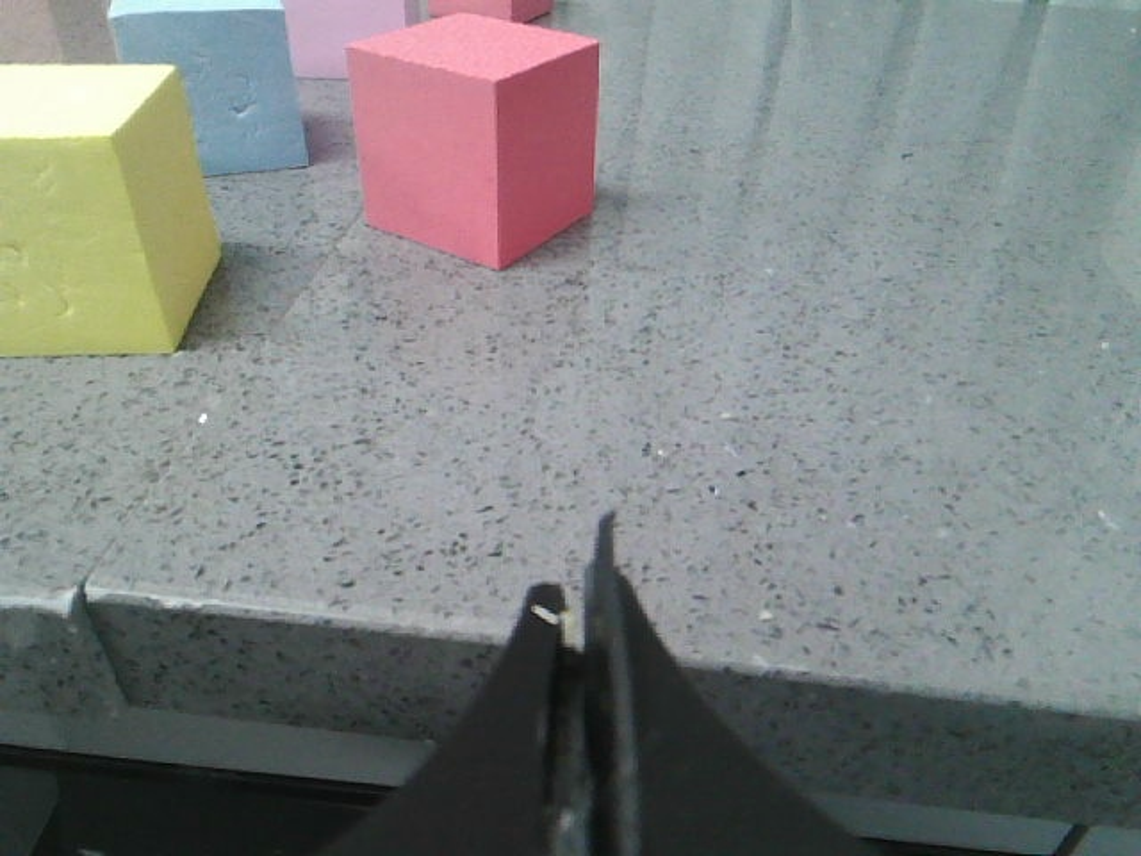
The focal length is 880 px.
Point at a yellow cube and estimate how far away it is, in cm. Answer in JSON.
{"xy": [90, 204], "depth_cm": 21.9}
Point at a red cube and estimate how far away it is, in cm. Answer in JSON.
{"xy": [473, 134], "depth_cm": 27.0}
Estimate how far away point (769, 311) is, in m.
0.276
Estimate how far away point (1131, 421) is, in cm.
23.4
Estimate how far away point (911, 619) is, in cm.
17.7
